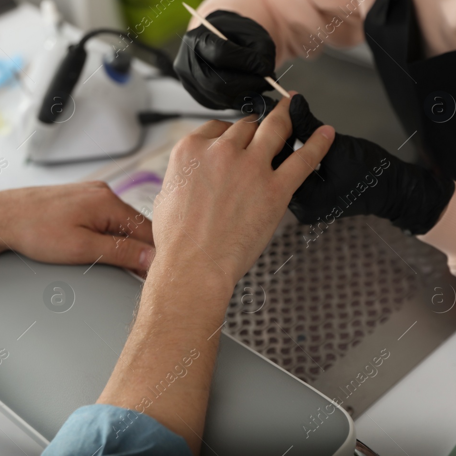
please estimate depth for the black latex glove at [365, 183]
Use a full sentence. From the viewpoint of this photo, the black latex glove at [365, 183] is 73.5 cm away.
Roughly how far is pixel [430, 370] from the black latex glove at [365, 183] in the actual scene? Use a full sentence. From pixel [430, 370] to the black latex glove at [365, 183] it is 18.4 cm.
Estimate the camera's range to pixel [430, 370]. Use a full sentence. The scene depth at pixel [430, 370] is 71.7 cm.
So how far away from us is pixel [451, 232] in this picture? Use a full sentence. In camera coordinates, pixel [451, 232] has a depth of 75.9 cm.
Tell me the distance between pixel [451, 232] and pixel [205, 42]. Use a full sentence. The 3D distance between pixel [451, 232] and pixel [205, 42] comes to 31.4 cm.
How far away does pixel [8, 332] sit from the point where this was shot? Use a full sentence. The estimated depth of pixel [8, 332] from the camera is 69.1 cm.
Checking: how far is pixel [205, 42] from my camera right now? Use a full sentence. By my estimate, pixel [205, 42] is 80.6 cm from the camera.
